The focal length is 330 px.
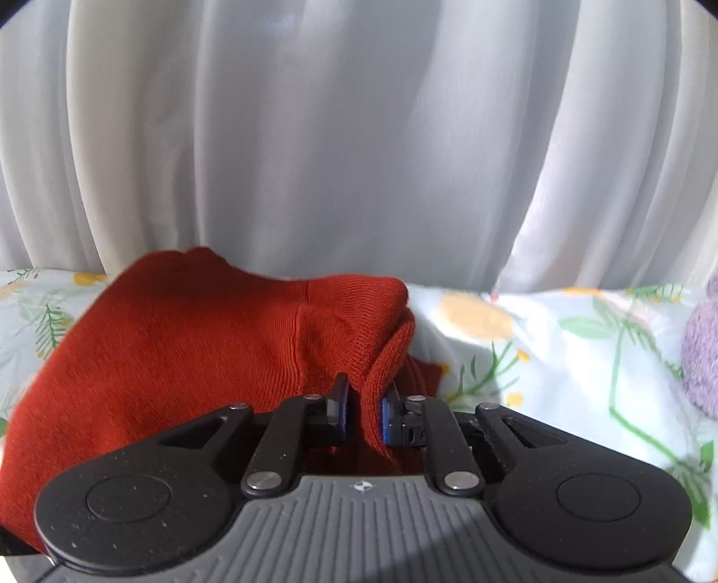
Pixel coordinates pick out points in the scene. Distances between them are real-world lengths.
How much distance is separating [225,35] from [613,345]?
0.437 meters

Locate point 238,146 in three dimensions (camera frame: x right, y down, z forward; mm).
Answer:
(-124, -159, 287)

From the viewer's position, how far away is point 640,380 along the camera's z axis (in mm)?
195

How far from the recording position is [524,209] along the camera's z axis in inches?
12.92

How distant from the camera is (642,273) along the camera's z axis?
1.204 ft

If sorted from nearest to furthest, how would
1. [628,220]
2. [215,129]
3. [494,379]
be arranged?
[494,379], [215,129], [628,220]

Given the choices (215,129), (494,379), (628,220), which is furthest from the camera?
(628,220)

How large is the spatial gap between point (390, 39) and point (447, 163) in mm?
135

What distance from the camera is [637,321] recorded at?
26.1 cm

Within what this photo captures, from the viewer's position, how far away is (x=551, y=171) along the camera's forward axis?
296 millimetres

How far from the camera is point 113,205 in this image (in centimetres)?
28.6

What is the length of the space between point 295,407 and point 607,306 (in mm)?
324

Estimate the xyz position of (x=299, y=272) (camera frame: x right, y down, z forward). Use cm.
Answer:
(-7.5, -4.2, 37.9)

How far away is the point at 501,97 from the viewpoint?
255 mm

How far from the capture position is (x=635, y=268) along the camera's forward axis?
0.363 m

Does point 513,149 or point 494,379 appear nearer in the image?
point 494,379

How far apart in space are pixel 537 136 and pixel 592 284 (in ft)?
0.696

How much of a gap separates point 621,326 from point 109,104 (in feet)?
1.786

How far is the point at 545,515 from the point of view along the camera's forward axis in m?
0.045

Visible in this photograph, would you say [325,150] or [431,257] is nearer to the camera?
[325,150]

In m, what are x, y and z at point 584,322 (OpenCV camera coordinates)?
(0.194, 0.012, 0.253)

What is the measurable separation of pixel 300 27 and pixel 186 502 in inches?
12.88

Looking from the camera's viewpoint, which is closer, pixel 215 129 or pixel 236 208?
pixel 215 129
